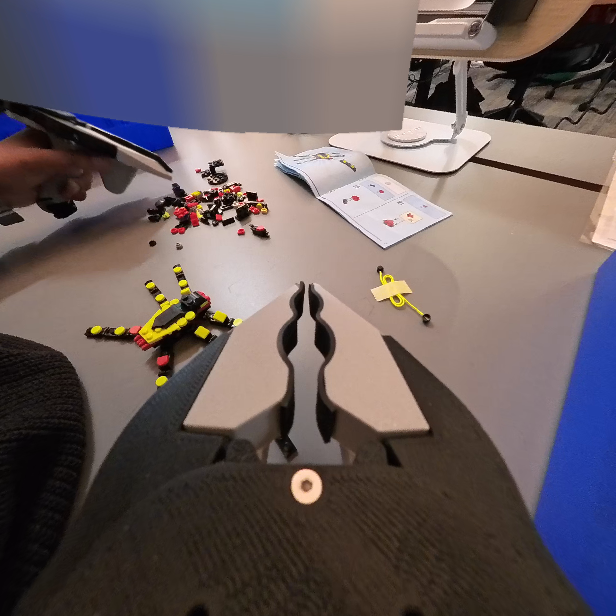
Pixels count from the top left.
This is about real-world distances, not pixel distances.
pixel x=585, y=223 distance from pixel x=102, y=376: 48.5 cm
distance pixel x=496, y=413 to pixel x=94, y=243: 44.7 cm
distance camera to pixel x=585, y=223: 27.3 cm
